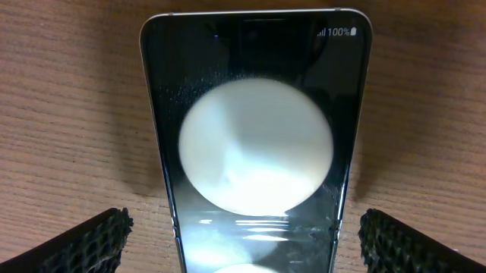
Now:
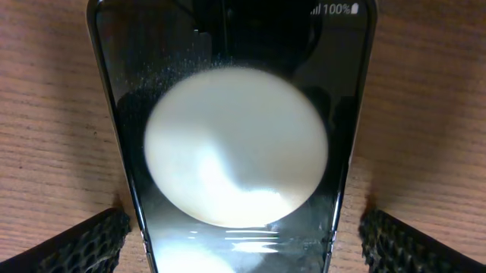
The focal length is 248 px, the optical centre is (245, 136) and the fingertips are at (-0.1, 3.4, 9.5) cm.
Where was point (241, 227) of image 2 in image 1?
[257, 216]
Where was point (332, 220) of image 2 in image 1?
[338, 210]
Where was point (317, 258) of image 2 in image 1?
[325, 246]
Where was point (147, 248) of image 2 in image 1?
[176, 233]
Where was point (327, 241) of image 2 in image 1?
[334, 229]
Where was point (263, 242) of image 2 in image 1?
[277, 230]
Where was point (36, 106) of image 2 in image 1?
[90, 110]
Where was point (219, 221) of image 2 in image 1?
[239, 209]
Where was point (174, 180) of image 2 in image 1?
[202, 172]
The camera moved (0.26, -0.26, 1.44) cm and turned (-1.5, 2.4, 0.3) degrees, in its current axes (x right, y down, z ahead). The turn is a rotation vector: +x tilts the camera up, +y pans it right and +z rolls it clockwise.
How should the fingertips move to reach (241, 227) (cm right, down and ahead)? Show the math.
In image 1: (257, 216)
Lens distortion: small
Without the rotation = (257, 216) rotated by (1.5, -2.4, -0.3) degrees = (247, 209)
Shift in y = 209 − 227 = -18 px
Pixels from centre = 209 − 136 = 73 px
Depth = (focal length × move down − pixels from centre × move ahead) ÷ shift = (248 × (-0.26) − 73 × 1.44) ÷ (-18) = (-64.48 − 105.12) ÷ (-18) = -169.6 ÷ (-18) = 9.4 cm
Right of the camera = (x − centre x) × depth ÷ focal length = (241 − 245) × 9.4 ÷ 248 = -0.2 cm
Down from the camera = (y − centre y) × depth ÷ focal length = (227 − 136) × 9.4 ÷ 248 = 3.4 cm
Offset = (right, down, depth) − fingertips = (-0.2, 3.4, 9.4) − (-0.1, 3.4, 9.5) = (-0.1, 0.0, -0.1) cm
Between the fingers? yes
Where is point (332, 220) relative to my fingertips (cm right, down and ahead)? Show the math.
In image 1: (338, 210)
Lens distortion: small
Without the rotation = (338, 210) rotated by (1.5, -2.4, -0.3) degrees = (326, 202)
Shift in y = 202 − 220 = -18 px
Pixels from centre = 202 − 136 = 66 px
Depth = (focal length × move down − pixels from centre × move ahead) ÷ shift = (248 × (-0.26) − 66 × 1.44) ÷ (-18) = (-64.48 − 95.04) ÷ (-18) = -159.52 ÷ (-18) = 8.9 cm
Right of the camera = (x − centre x) × depth ÷ focal length = (332 − 245) × 8.9 ÷ 248 = 3.1 cm
Down from the camera = (y − centre y) × depth ÷ focal length = (220 − 136) × 8.9 ÷ 248 = 3.0 cm
Offset = (right, down, depth) − fingertips = (3.1, 3.0, 8.9) − (-0.1, 3.4, 9.5) = (3.2, -0.4, -0.6) cm
Between the fingers? maybe
